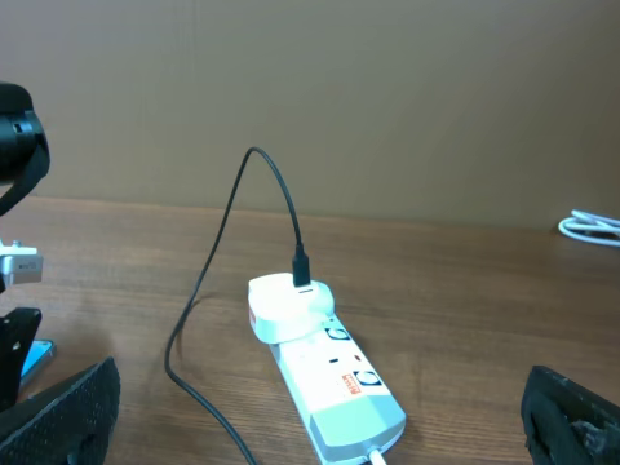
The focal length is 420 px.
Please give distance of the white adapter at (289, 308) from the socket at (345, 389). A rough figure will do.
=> about 0.08 meters
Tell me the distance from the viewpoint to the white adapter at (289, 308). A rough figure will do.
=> about 0.34 meters
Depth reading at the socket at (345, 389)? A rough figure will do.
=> about 0.30 meters
